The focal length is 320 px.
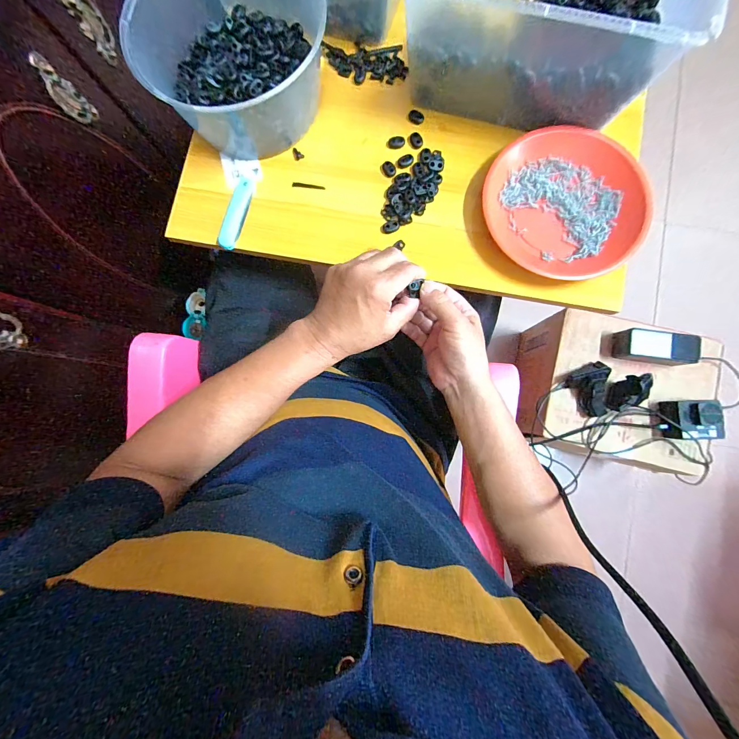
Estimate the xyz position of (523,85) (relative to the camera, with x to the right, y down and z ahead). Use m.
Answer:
(0.180, -0.330, 0.378)

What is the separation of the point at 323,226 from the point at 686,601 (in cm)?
127.0

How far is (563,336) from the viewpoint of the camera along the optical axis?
0.671 metres

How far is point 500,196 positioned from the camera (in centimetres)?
41.0

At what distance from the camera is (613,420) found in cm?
63.7

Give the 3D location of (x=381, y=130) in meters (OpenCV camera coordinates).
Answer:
(0.016, -0.330, 0.448)

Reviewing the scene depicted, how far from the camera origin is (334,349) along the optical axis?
330 millimetres

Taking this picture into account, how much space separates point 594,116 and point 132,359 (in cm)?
64.3

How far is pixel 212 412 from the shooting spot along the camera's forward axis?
31.6 centimetres

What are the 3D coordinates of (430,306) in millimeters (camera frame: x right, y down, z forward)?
(66, -68, 350)

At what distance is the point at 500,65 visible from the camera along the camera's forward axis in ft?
1.198

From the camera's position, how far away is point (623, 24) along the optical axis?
29.1 centimetres

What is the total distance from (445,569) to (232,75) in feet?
1.944

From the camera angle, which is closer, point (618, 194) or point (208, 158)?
point (618, 194)

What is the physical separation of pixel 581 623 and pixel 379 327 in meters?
0.325

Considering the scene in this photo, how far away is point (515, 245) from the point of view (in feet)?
1.363

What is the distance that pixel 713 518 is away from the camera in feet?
2.506

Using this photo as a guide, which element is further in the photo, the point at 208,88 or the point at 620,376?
the point at 620,376

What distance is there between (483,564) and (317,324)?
274mm

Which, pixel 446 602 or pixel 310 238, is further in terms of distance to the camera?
pixel 310 238

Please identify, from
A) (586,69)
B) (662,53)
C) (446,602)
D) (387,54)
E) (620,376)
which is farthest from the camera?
(620,376)

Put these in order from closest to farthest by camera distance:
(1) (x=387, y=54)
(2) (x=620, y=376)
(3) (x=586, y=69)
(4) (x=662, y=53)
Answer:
(4) (x=662, y=53), (3) (x=586, y=69), (1) (x=387, y=54), (2) (x=620, y=376)

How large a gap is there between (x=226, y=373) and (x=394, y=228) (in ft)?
0.901
